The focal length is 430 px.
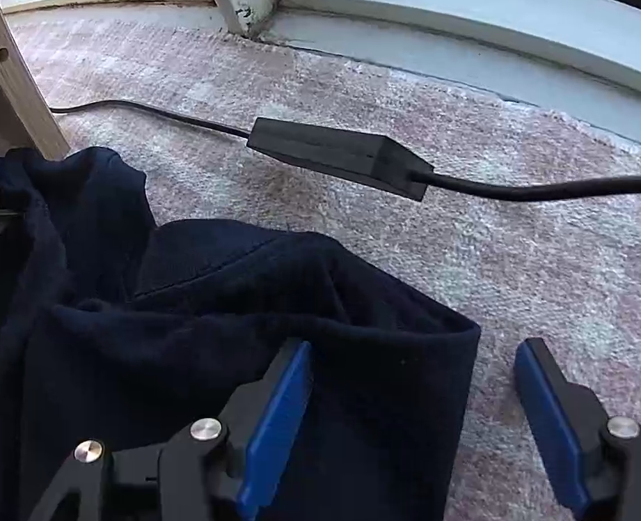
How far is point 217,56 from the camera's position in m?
0.190

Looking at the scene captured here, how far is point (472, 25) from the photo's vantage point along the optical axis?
143 millimetres

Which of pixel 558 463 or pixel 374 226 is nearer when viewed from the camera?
pixel 558 463

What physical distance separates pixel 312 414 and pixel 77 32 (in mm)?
314

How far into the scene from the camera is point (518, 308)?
114 millimetres

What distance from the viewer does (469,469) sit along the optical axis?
0.103 m

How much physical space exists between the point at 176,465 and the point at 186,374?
0.052 m

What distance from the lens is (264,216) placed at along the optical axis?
5.85 inches

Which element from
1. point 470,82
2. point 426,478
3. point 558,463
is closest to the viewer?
point 558,463

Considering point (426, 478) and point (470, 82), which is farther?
point (470, 82)

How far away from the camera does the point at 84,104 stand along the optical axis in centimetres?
21.1

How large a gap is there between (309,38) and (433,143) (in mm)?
83

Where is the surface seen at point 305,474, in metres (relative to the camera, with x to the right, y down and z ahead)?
(-0.007, 0.060, 0.111)

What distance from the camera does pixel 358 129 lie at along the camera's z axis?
0.151 meters

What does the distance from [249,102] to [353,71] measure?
0.150ft

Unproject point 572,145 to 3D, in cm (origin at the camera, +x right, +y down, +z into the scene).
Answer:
(8.5, -4.0, 12.5)

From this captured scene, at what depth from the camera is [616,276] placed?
107 millimetres

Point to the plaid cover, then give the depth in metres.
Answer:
[584, 270], 0.111 metres

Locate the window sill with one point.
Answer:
(550, 26)
